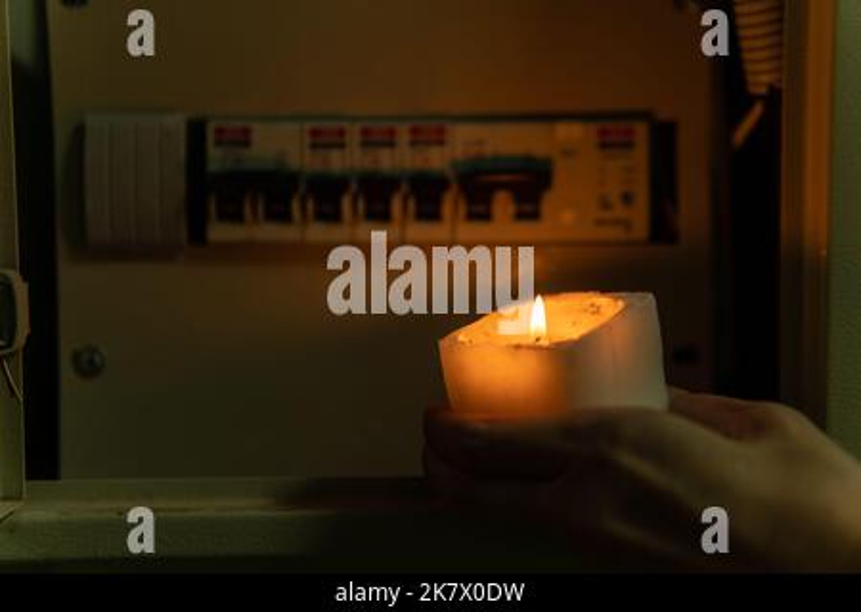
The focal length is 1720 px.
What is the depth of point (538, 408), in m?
0.53
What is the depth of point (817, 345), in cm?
58.0
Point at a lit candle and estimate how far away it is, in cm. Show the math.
Position in the image: (559, 358)
Opposite edges: (444, 373), (661, 345)
Apparent size = sqrt((661 - 444)**2 + (373 - 345)**2) = 219 px
Real size ~ 6.8 cm
Distance = focal length * real size / apparent size = 1720 * 6.8 / 219 = 53.4 cm
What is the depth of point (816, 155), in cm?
58.0
